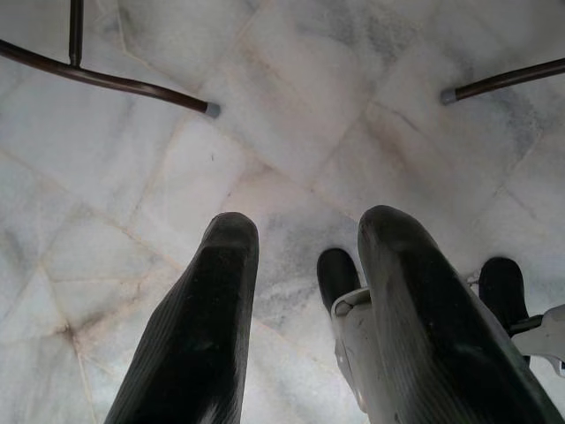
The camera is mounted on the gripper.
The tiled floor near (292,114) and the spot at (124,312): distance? Around 48.6 cm, point to point.
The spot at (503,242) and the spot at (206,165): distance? Around 55.4 cm, point to point.
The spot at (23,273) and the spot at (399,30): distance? Around 84.5 cm, point to point.
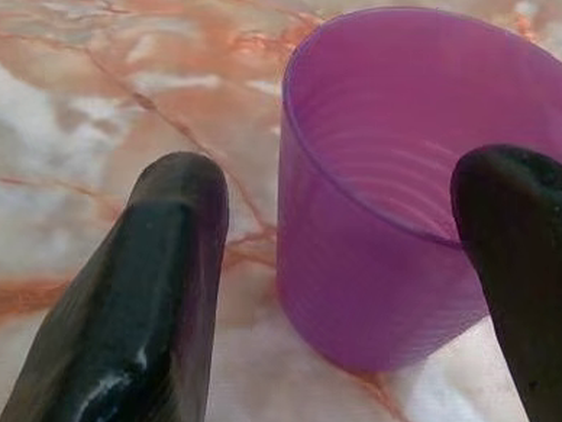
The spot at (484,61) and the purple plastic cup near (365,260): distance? Around 6.3 cm, point to point.
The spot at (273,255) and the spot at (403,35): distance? Around 7.9 cm, point to point.
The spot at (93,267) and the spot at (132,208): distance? Around 1.1 cm, point to point.
